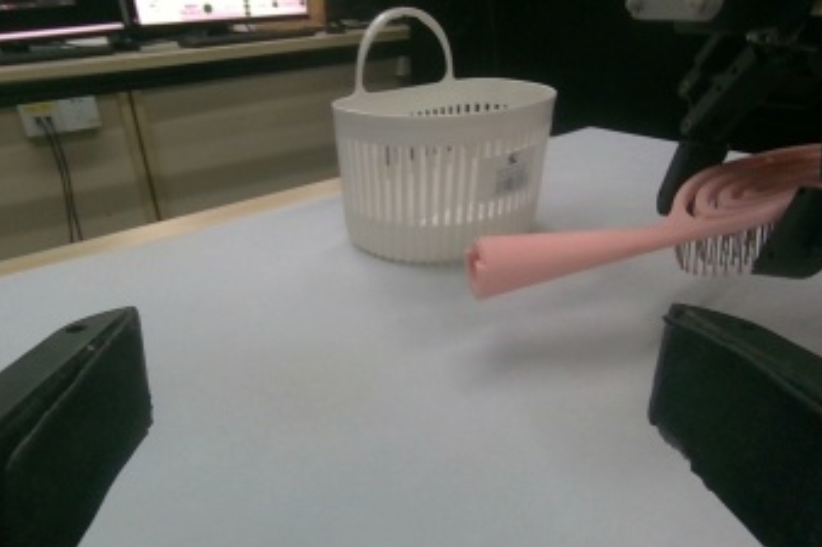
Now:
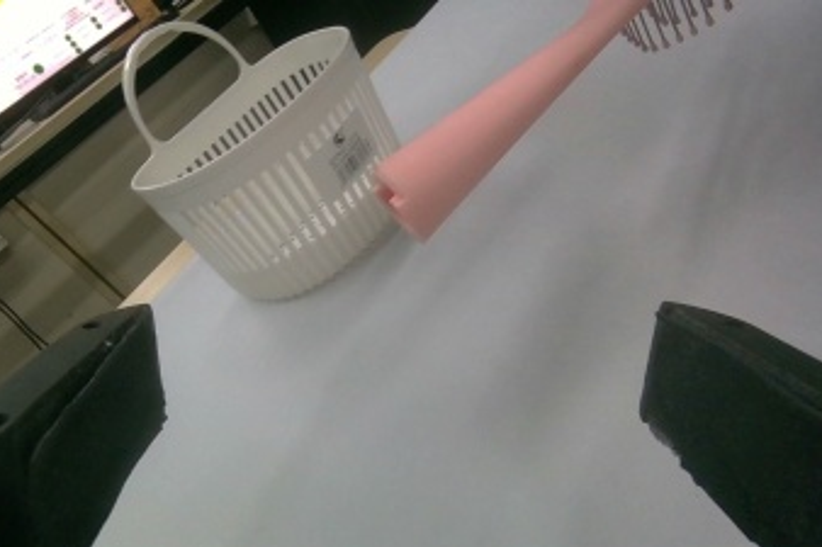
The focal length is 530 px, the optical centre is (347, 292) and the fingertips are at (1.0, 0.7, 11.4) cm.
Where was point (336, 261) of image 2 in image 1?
[452, 251]
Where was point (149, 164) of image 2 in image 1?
[350, 99]
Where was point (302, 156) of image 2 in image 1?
[483, 154]
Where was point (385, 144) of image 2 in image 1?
[532, 190]
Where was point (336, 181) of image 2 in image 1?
[492, 189]
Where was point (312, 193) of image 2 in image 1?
[471, 187]
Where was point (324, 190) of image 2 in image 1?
[480, 190]
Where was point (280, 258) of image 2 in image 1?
[415, 225]
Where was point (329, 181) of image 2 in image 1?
[488, 185]
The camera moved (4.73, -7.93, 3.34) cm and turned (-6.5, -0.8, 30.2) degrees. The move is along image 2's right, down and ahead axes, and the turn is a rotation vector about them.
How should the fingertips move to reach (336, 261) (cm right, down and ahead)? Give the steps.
In image 1: (452, 251)
Lens distortion: small
With the camera's turn undone = (452, 251) rotated by (6.5, 0.8, -30.2) degrees = (410, 142)
Disparity in y = 142 − 261 = -119 px
Pixels from centre = 142 − 292 = -150 px
Depth = (focal length × move down − pixels from centre × move ahead) ÷ disparity = (530 × (-7.93) − (-150) × 3.34) ÷ (-119) = (-4202.9 − (-501)) ÷ (-119) = -3701.9 ÷ (-119) = 31.1 cm
Right of the camera = (x − centre x) × depth ÷ focal length = (336 − 347) × 31.1 ÷ 530 = -0.6 cm
Down from the camera = (y − centre y) × depth ÷ focal length = (261 − 292) × 31.1 ÷ 530 = -1.8 cm
Offset = (right, down, depth) − fingertips = (-0.6, -1.8, 31.1) − (1.0, 0.7, 11.4) = (-1.6, -2.5, 19.7) cm
Between the fingers? no
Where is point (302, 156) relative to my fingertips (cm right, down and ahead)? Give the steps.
In image 1: (483, 154)
Lens distortion: small
With the camera's turn undone = (483, 154) rotated by (6.5, 0.8, -30.2) degrees = (389, 35)
Disparity in y = 35 − 156 = -121 px
Pixels from centre = 35 − 292 = -257 px
Depth = (focal length × move down − pixels from centre × move ahead) ÷ disparity = (530 × (-7.93) − (-257) × 3.34) ÷ (-121) = (-4202.9 − (-858.38)) ÷ (-121) = -3344.52 ÷ (-121) = 27.6 cm
Right of the camera = (x − centre x) × depth ÷ focal length = (302 − 347) × 27.6 ÷ 530 = -2.3 cm
Down from the camera = (y − centre y) × depth ÷ focal length = (156 − 292) × 27.6 ÷ 530 = -7.1 cm
Offset = (right, down, depth) − fingertips = (-2.3, -7.1, 27.6) − (1.0, 0.7, 11.4) = (-3.3, -7.8, 16.2) cm
Between the fingers? no
